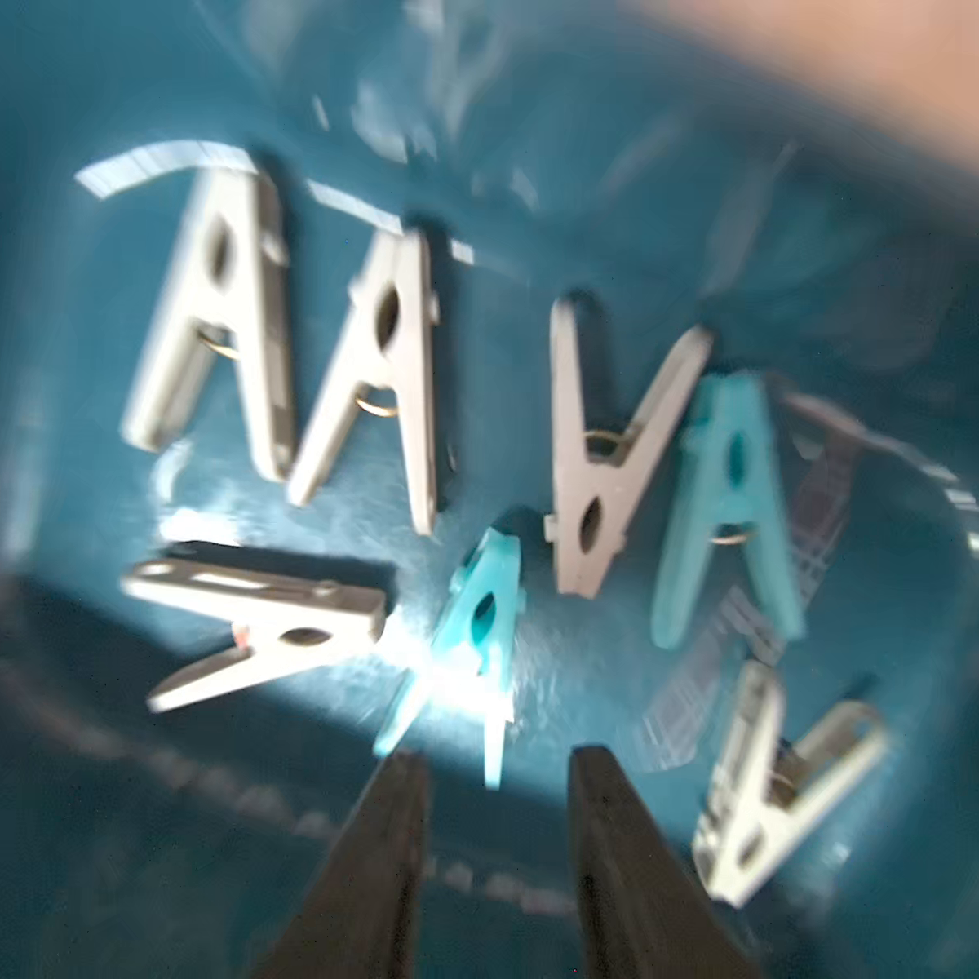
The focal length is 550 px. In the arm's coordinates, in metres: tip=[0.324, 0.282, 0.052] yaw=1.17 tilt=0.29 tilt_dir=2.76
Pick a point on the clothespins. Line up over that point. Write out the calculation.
Clothespins: pixel (364, 374)
Spot straight below the gripper: (489, 693)
Offset right in the image: about -0.026 m
Offset up in the image: about 0.067 m
Image right, in the arm's axes = (cos(yaw), sin(yaw)) = (cos(1.17), sin(1.17)) = (0.390, 0.921)
Image up, in the arm's axes = (-sin(yaw), cos(yaw)) = (-0.921, 0.390)
Move = offset right * image right + offset up * image up = -0.026 * (0.390, 0.921) + 0.067 * (-0.921, 0.390) = (-0.072, 0.002) m
New position = tip + move = (0.324, 0.282) + (-0.072, 0.002) = (0.252, 0.284) m
Length of the move = sqrt((-0.072)^2 + 0.002^2) = 0.072 m
Lined up to begin with (within 0.02 m)? 0.072 >= 0.02, so no
